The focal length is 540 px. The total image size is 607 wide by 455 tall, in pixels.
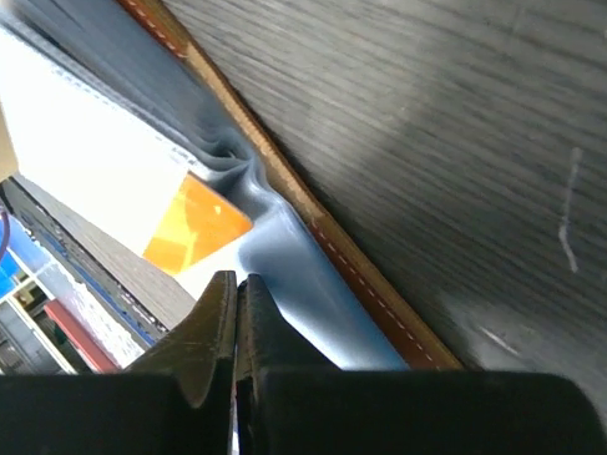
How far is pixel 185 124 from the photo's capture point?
10.8cm

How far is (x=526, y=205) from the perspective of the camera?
3.02 inches

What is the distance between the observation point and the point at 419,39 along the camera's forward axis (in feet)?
0.23

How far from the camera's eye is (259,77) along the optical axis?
0.10m

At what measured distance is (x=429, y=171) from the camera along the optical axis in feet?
0.28

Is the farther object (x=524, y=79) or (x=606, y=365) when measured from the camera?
(x=606, y=365)

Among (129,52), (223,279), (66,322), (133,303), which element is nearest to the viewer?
(129,52)

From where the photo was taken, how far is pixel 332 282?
0.12 meters

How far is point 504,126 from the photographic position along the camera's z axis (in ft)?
0.23

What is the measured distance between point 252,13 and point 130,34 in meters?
0.03

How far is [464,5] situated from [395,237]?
0.05 metres

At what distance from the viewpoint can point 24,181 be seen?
0.37 metres

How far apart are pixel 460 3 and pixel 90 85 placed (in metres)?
0.07

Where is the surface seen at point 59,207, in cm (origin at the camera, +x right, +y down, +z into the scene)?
(-16.1, -1.3, 33.9)

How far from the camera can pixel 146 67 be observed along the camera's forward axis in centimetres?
10.7

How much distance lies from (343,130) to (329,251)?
0.03 metres

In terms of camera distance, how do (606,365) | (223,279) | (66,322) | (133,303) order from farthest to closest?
(66,322) → (133,303) → (223,279) → (606,365)

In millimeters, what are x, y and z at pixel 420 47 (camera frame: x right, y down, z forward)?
(15, -23, 72)

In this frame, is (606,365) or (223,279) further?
(223,279)

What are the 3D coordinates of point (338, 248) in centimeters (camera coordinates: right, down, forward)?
(0.7, 0.4, 11.2)

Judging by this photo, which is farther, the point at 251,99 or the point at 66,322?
the point at 66,322

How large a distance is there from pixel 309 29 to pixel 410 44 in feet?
0.06
